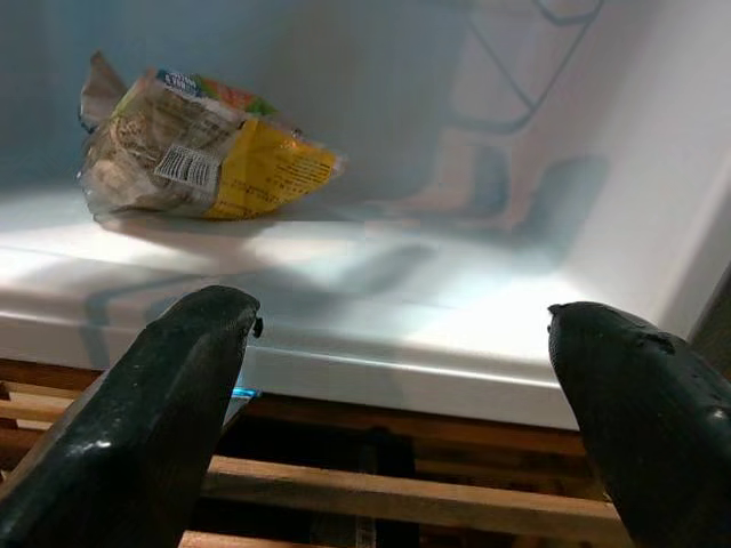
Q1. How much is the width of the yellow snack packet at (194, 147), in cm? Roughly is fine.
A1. About 7 cm, judging by the image.

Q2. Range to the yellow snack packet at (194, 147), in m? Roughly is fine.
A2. 0.22 m or so.

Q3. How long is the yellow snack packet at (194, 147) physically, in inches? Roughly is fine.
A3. About 4 in, I think.

